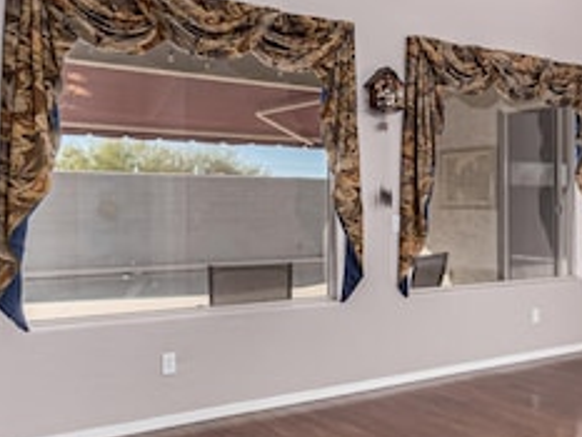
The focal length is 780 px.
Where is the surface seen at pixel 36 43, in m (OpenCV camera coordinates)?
(-1.30, -0.94, 4.57)

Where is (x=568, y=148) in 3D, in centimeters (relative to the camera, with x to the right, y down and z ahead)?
(251, -64, 676)

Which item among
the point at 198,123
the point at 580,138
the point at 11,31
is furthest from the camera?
the point at 580,138

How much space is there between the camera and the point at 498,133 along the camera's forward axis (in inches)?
261

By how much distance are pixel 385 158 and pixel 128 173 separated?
173cm

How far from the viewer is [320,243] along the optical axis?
18.5 feet

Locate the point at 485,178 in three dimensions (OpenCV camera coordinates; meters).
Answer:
(1.68, -0.34, 6.56)

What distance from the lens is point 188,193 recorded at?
5476 millimetres

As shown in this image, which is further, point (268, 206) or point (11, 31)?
point (268, 206)

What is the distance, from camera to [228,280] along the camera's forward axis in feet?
17.8

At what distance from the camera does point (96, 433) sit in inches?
190

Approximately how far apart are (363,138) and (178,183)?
1278 millimetres

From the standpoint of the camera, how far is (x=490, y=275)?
645 cm

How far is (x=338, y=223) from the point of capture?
559cm

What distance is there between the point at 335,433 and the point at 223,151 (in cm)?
204

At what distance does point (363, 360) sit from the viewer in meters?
5.61

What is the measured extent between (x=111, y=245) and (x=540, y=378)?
318 cm

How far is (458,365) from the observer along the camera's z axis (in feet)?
19.7

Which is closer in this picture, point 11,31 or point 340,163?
point 11,31

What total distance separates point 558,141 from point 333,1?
265 centimetres

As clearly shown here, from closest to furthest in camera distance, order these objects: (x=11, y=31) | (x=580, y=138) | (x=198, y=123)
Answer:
(x=11, y=31) → (x=198, y=123) → (x=580, y=138)

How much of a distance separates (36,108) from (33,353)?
1.31 m
